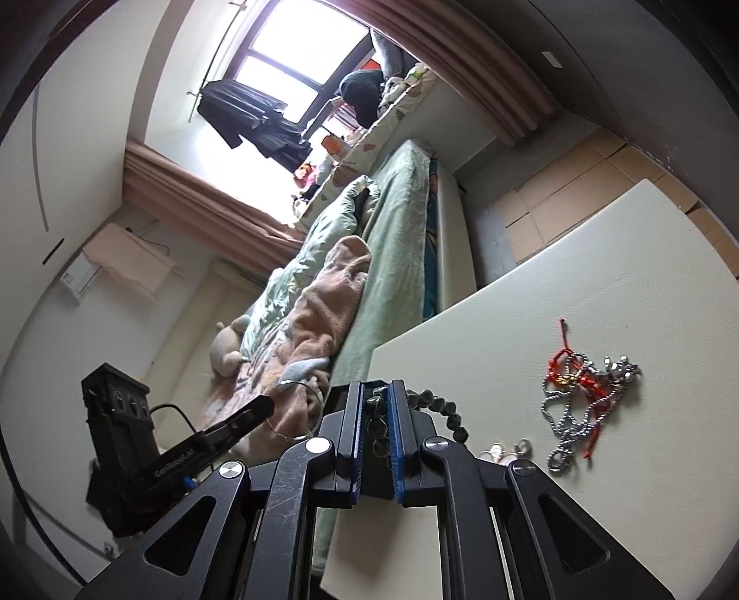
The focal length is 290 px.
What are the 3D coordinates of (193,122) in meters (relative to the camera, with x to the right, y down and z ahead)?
(-1.754, -1.909, 1.854)

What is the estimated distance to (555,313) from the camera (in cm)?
20.8

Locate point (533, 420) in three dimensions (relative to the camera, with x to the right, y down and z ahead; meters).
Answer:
(0.120, 0.076, 0.179)

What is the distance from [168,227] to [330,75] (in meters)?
2.128

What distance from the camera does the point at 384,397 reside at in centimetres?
12.1

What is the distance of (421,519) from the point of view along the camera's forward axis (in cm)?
20.3

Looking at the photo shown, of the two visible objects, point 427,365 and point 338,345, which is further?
point 338,345

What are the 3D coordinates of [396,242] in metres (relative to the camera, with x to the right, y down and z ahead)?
(0.057, -0.184, 0.677)

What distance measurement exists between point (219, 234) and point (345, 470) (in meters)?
2.471

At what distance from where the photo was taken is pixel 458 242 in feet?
3.068

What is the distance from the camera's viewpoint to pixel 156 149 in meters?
1.589

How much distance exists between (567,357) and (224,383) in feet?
5.941

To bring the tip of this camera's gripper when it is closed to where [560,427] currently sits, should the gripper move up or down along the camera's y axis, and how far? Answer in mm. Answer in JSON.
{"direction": "down", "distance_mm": 39}

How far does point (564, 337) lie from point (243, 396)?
47.87 inches

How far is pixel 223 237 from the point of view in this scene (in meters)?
2.079

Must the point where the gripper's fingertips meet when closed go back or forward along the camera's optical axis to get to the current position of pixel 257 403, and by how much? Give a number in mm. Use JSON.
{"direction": "forward", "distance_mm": 77}

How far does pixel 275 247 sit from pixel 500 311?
2.126 m

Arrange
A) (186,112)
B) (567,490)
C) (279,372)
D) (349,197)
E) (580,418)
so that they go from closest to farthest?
(567,490) → (580,418) → (279,372) → (349,197) → (186,112)

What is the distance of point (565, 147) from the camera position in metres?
0.882

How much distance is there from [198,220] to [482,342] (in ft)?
7.991

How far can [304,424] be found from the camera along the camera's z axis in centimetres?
44.2

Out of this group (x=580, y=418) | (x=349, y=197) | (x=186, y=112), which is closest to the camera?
(x=580, y=418)

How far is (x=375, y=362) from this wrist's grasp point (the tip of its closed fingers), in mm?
295

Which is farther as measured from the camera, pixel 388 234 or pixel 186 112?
pixel 186 112

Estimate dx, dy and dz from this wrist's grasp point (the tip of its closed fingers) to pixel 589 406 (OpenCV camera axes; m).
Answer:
(0.144, 0.023, 0.015)

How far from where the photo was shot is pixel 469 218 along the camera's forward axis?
4.293 ft

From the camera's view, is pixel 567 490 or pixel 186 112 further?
pixel 186 112
